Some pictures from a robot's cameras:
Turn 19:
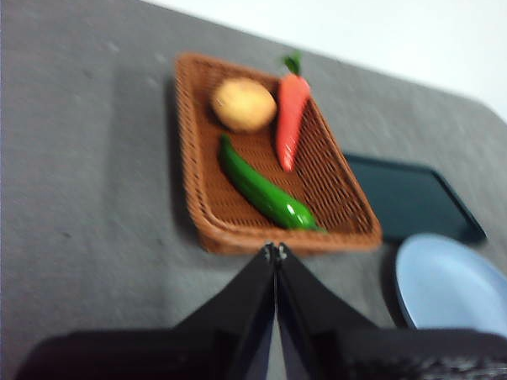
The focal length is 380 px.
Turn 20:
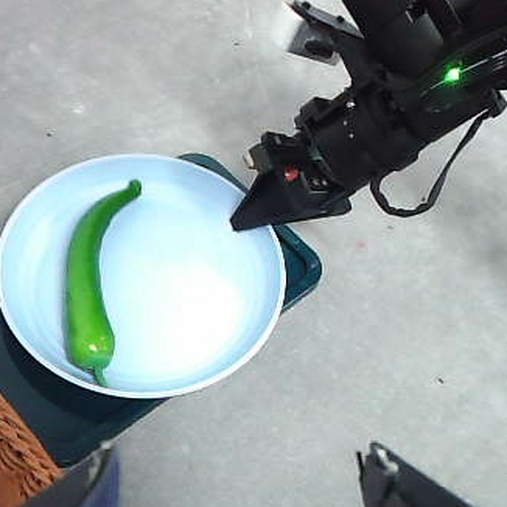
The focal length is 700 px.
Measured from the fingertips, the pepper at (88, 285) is 37.0cm away.
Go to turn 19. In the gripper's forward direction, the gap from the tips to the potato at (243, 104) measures 33.8cm.
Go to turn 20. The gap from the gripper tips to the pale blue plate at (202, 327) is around 38.9cm.
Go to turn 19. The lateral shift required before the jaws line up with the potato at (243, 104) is 3.8cm to the left.
